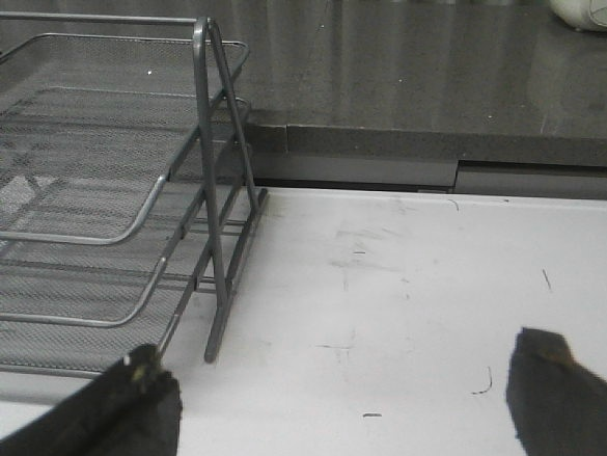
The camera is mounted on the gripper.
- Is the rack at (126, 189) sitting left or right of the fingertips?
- For the rack at (126, 189), it's left.
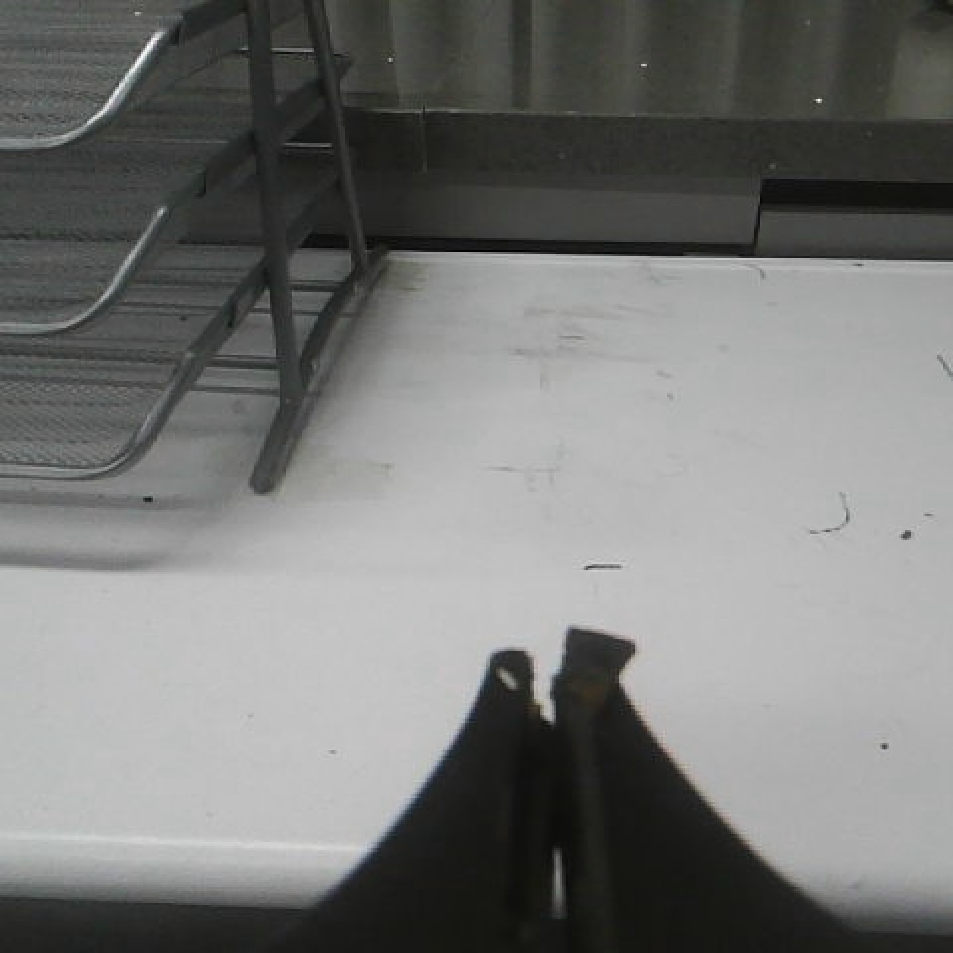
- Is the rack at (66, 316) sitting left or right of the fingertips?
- For the rack at (66, 316), it's left.
